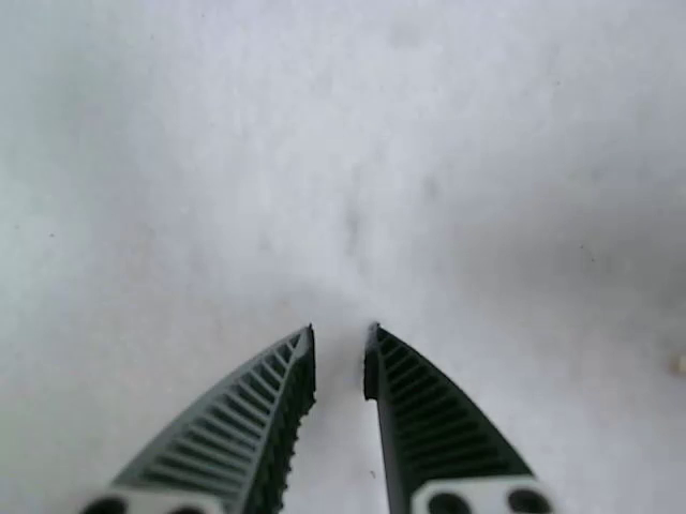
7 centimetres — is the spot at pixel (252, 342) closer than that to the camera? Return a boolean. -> False
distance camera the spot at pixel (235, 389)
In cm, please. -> Around 10.2 centimetres
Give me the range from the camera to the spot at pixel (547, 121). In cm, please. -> Around 15.2 centimetres
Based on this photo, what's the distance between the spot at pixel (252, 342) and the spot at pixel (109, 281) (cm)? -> Around 5.7 centimetres
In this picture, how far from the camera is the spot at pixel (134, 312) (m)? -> Around 0.171 metres
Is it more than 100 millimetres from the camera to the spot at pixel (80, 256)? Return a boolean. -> True
